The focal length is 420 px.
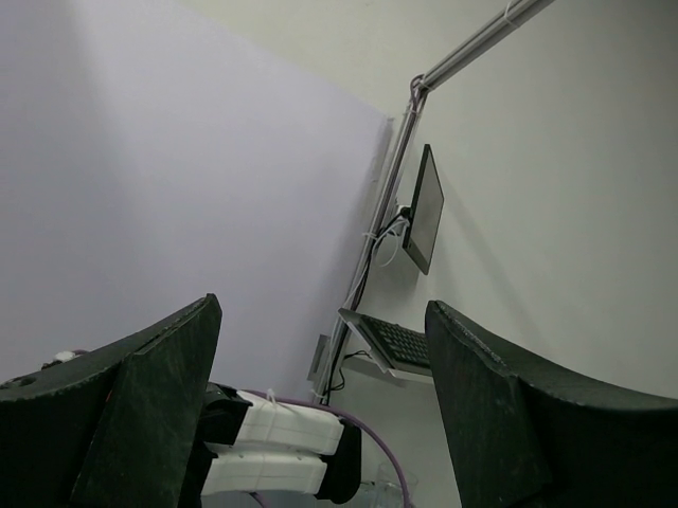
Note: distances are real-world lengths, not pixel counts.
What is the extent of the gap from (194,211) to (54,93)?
0.322 m

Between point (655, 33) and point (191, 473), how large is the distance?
2.058 m

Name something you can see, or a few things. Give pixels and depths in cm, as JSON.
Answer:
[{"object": "table", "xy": [324, 306], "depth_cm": 93.2}, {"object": "monitor", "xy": [423, 212], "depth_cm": 83.7}, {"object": "keyboard", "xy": [397, 344], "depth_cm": 81.8}]

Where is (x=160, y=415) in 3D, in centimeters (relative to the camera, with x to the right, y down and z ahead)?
(-4.3, 3.9, 10.0)

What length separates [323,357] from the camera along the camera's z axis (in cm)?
90.6

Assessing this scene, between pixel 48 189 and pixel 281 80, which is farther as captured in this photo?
pixel 281 80

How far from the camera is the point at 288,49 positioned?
3.113 ft

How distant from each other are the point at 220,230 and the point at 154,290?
175 mm

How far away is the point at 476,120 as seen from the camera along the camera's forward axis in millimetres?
1190

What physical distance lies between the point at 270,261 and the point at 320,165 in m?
0.244

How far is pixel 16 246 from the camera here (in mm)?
730

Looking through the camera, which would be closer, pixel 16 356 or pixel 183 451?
pixel 183 451

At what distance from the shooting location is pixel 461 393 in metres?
0.106

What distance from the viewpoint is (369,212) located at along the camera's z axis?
97.3 centimetres

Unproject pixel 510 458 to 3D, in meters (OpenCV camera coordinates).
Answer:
(0.032, 0.038, 0.077)

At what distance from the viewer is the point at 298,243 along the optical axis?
91.2 centimetres

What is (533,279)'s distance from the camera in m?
1.252

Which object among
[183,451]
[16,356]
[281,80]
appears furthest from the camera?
[281,80]
